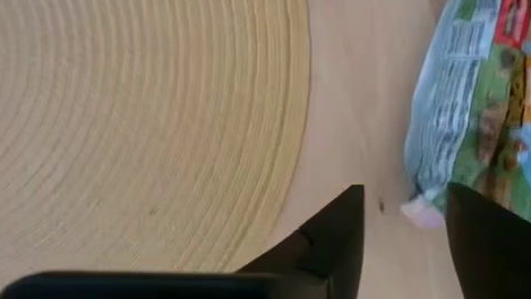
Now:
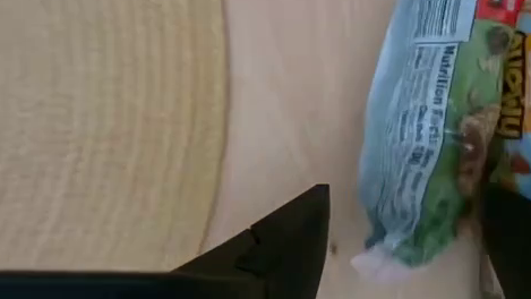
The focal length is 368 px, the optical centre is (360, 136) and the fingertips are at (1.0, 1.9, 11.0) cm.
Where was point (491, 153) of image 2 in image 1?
[501, 136]
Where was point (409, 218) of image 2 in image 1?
[442, 179]
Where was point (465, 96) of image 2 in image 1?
[484, 96]
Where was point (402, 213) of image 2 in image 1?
[437, 176]
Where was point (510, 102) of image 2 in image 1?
[514, 102]
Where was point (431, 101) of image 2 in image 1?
[460, 98]
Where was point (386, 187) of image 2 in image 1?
[424, 160]
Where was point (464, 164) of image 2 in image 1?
[483, 142]
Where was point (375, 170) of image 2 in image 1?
[416, 147]
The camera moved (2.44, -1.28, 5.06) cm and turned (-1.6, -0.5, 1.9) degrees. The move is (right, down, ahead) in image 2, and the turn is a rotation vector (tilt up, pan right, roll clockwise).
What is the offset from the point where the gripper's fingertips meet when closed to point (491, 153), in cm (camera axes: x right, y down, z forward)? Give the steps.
In image 1: (501, 136)
Lens distortion: small
Without the rotation = (501, 136) rotated by (1.6, 0.5, -1.9) degrees = (505, 121)
Disparity in y = 121 - 153 = -32 px
Pixels from centre = 121 - 136 = -15 px
Depth = (focal length * move down - pixels from centre * move ahead) / disparity = (368 * (-1.28) - (-15) * 5.06) / (-32) = (-471.04 - (-75.9)) / (-32) = -395.14 / (-32) = 12.3 cm
Right of the camera = (x - centre x) * depth / focal length = (491 - 360) * 12.3 / 368 = 4.4 cm
Down from the camera = (y - centre y) * depth / focal length = (153 - 136) * 12.3 / 368 = 0.6 cm
From the fingertips = (right, down, depth) - fingertips = (4.4, 0.6, 12.3) - (1.0, 1.9, 11.0) = (3.4, -1.3, 1.3) cm
Between the fingers? no
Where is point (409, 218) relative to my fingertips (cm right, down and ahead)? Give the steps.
In image 1: (442, 179)
Lens distortion: small
Without the rotation = (442, 179) rotated by (1.6, 0.5, -1.9) degrees = (446, 166)
Disparity in y = 166 - 218 = -52 px
Pixels from centre = 166 - 136 = 30 px
Depth = (focal length * move down - pixels from centre * move ahead) / disparity = (368 * (-1.28) - 30 * 5.06) / (-52) = (-471.04 - 151.8) / (-52) = -622.84 / (-52) = 12.0 cm
Right of the camera = (x - centre x) * depth / focal length = (409 - 360) * 12.0 / 368 = 1.6 cm
Down from the camera = (y - centre y) * depth / focal length = (218 - 136) * 12.0 / 368 = 2.7 cm
From the fingertips = (right, down, depth) - fingertips = (1.6, 2.7, 12.0) - (1.0, 1.9, 11.0) = (0.6, 0.8, 1.0) cm
Between the fingers? maybe
